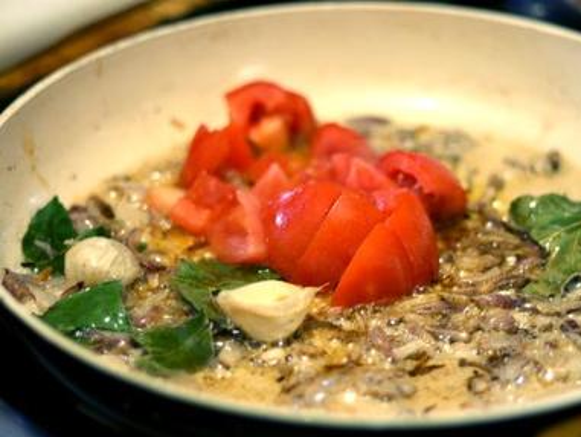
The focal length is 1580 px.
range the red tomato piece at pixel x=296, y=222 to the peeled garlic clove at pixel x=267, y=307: 0.041 m.
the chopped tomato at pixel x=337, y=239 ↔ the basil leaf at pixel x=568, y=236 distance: 0.080 m.
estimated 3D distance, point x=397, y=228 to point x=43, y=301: 0.113 m.
